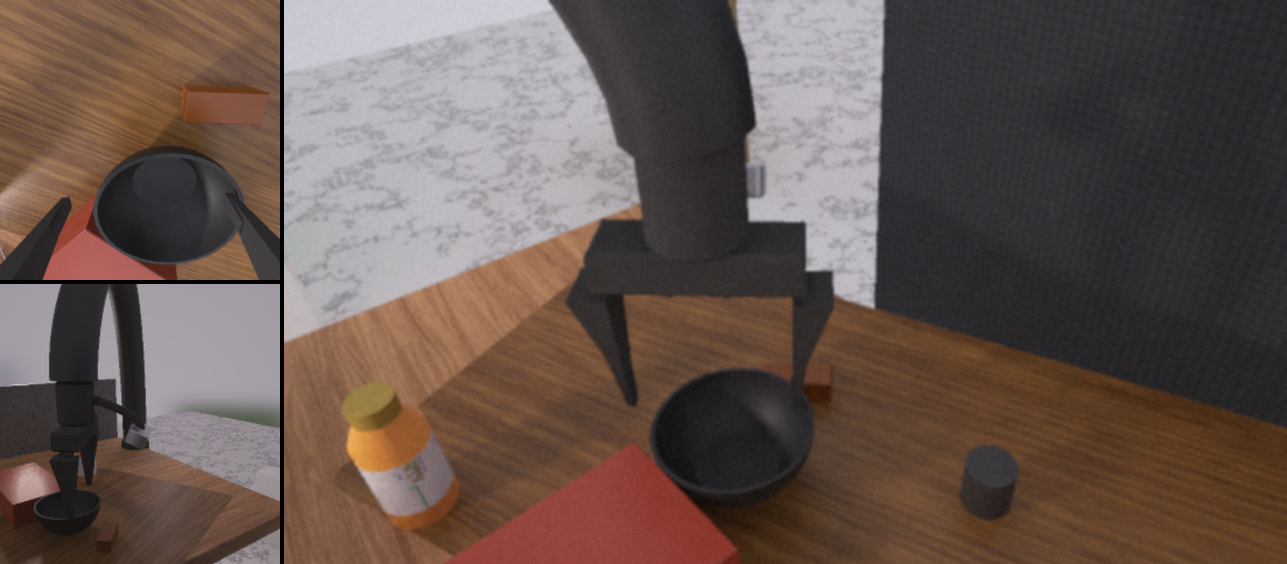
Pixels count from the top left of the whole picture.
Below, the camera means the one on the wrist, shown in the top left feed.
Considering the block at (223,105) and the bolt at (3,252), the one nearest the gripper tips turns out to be the block.
